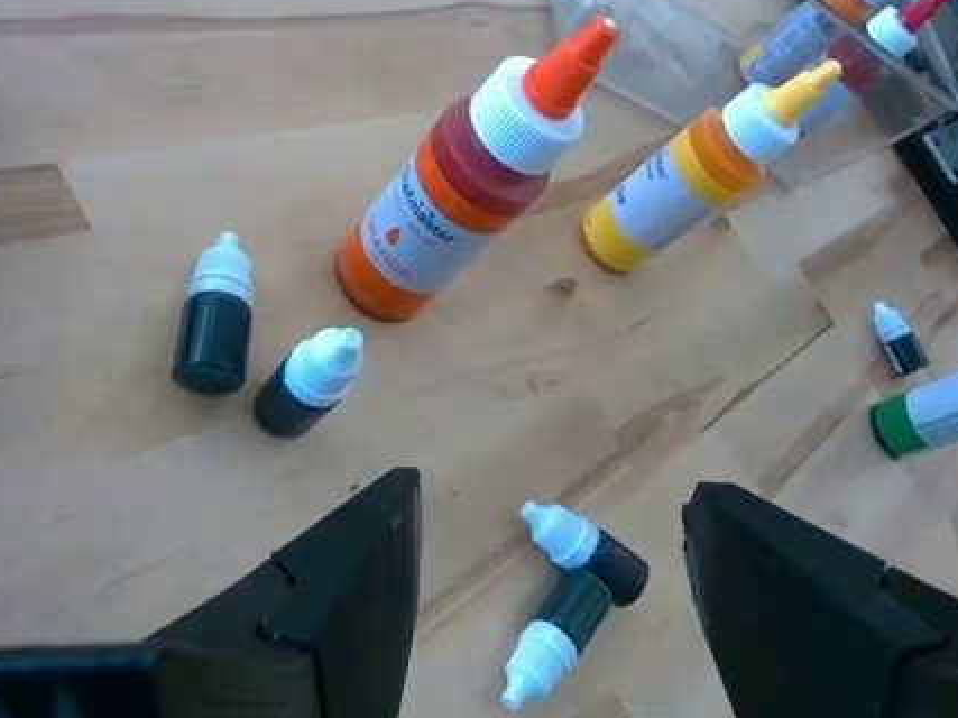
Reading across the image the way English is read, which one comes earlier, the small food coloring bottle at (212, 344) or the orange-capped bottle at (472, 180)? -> the small food coloring bottle
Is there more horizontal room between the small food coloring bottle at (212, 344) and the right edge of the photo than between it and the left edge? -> yes
